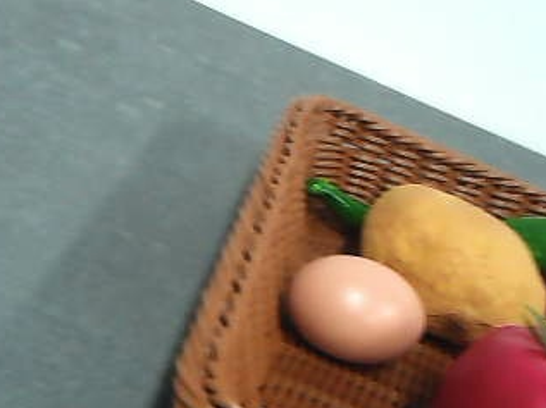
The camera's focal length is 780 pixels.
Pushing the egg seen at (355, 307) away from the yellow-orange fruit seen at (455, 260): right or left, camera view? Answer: Left.
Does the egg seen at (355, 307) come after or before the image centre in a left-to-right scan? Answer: After.
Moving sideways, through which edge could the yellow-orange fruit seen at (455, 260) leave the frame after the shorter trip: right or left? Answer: Right.
